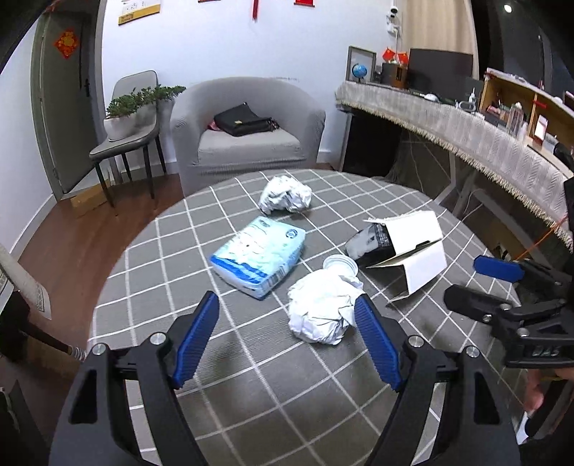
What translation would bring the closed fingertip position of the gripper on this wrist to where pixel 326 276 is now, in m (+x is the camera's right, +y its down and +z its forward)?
(0.028, -0.008, 0.016)

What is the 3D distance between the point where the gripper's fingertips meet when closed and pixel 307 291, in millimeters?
16

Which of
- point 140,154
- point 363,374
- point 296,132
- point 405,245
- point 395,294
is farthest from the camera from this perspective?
point 140,154

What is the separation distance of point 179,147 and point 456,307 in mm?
1012

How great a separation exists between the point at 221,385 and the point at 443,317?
0.193 m

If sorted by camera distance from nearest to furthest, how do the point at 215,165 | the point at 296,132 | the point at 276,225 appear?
the point at 276,225 → the point at 215,165 → the point at 296,132

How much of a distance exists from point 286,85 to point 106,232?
1356mm

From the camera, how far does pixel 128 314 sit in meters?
0.142

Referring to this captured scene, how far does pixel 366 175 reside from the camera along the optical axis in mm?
1569

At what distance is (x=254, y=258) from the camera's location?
0.176 metres

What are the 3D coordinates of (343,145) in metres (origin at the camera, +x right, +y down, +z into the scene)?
(0.406, -0.637, 1.402)

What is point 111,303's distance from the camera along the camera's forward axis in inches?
5.72

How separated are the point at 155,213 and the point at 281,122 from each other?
2.887 feet

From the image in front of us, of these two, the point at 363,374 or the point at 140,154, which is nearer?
the point at 363,374

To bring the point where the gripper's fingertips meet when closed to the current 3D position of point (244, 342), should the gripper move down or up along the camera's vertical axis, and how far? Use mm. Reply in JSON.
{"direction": "down", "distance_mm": 39}

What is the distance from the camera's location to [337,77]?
4.184ft

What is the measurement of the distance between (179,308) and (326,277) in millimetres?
117

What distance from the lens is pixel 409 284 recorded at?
14.4cm

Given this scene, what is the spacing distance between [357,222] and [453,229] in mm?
168

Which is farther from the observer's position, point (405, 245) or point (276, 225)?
point (276, 225)

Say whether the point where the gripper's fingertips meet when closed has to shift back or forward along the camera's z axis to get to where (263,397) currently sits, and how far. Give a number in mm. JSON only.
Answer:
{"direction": "back", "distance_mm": 18}

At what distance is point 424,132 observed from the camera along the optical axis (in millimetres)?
766

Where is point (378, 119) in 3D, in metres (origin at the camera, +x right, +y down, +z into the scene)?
(0.639, -0.813, 1.263)

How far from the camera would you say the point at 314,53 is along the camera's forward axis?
1.131m

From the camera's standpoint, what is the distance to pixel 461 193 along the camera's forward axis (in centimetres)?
88.7

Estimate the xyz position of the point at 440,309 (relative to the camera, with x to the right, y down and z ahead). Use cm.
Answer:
(14.6, 6.8, 16.3)

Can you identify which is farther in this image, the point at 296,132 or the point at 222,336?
the point at 296,132
